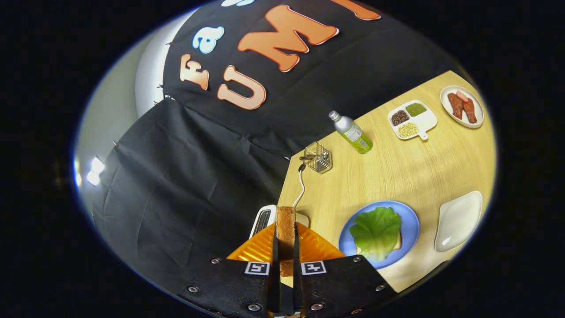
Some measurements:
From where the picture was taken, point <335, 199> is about 45 cm away.
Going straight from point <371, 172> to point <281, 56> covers 62 cm.
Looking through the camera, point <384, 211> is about 27 cm away.
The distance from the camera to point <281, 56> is 45 cm.
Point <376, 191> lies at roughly 34 cm from the camera.
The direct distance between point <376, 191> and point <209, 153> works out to 105 cm.
